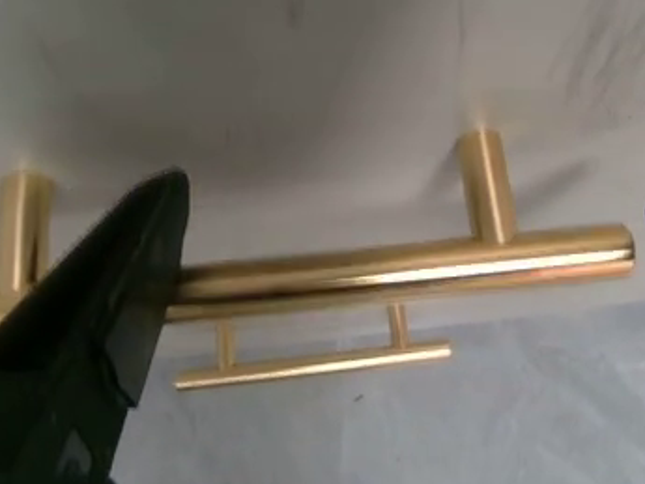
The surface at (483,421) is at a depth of 20.9 inches.
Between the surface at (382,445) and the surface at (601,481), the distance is 7.6 inches.
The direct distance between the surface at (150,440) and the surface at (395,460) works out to 8.1 inches.
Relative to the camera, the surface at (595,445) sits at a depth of 20.7 inches.
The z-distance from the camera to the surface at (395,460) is 20.6 inches.
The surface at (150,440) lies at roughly 20.9 inches from the camera.
